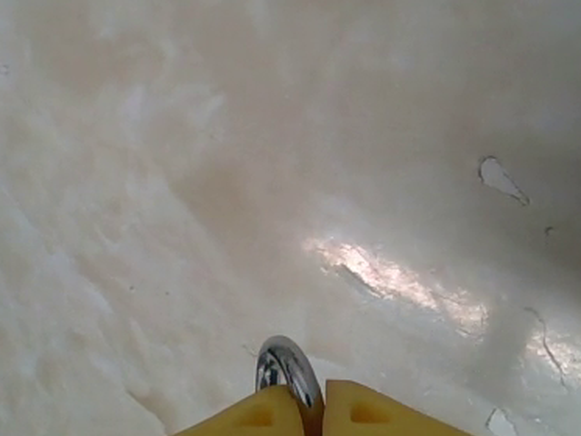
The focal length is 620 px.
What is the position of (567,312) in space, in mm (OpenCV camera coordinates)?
(54, 18, 120)

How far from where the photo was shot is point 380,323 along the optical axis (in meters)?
0.15

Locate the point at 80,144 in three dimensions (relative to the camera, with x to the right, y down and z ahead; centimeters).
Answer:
(-6.9, -2.4, 20.0)

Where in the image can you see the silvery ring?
[287,368]

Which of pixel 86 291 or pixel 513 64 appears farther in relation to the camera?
pixel 86 291

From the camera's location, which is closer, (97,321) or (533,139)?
(533,139)

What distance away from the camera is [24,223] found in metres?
0.23

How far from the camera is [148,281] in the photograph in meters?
0.19

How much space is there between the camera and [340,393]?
3.44 inches

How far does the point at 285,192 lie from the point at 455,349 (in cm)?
5.5

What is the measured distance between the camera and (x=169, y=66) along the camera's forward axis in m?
0.17

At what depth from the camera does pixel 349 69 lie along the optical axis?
13.7 centimetres

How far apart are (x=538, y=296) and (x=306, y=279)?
0.06m

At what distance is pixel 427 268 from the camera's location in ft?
0.45

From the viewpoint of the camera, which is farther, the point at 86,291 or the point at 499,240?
the point at 86,291

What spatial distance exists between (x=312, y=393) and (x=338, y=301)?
0.215 ft

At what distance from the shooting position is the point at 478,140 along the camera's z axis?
123mm

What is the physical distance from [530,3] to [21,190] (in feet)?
0.61
